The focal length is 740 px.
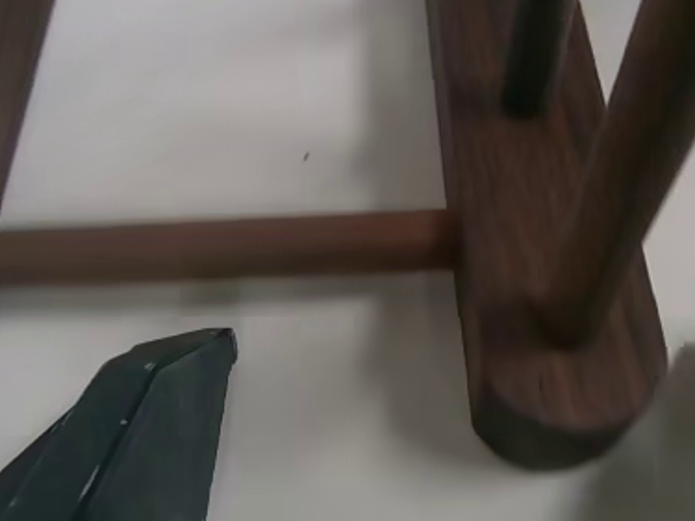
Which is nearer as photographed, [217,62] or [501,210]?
[501,210]

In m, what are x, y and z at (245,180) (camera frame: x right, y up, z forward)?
(-0.017, 0.013, 0.124)

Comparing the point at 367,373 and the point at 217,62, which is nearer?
the point at 367,373

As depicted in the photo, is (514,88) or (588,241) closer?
(588,241)

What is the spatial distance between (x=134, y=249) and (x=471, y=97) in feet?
0.181

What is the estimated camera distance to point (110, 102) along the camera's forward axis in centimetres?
14.1

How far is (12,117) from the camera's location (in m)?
0.139

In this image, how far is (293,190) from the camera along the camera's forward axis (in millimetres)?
122

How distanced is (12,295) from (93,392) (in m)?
0.052

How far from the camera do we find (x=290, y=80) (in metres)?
0.135

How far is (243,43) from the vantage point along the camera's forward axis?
0.142m

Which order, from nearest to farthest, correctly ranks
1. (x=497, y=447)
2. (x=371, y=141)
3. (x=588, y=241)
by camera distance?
1. (x=588, y=241)
2. (x=497, y=447)
3. (x=371, y=141)

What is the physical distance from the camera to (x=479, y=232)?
98 millimetres

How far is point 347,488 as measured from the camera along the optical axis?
3.85 inches

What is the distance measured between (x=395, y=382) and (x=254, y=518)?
2.6 centimetres

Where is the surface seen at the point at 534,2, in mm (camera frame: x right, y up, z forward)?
(24, 33, 93)

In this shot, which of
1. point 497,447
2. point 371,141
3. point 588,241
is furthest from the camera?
point 371,141

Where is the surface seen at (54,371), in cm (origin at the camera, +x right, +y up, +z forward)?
(-4.3, -1.7, 11.3)

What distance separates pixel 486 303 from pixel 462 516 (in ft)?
0.094

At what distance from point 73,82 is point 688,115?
12.2 cm

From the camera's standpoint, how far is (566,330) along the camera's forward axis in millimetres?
86

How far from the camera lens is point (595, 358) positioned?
87 mm

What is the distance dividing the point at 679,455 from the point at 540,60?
0.190 feet
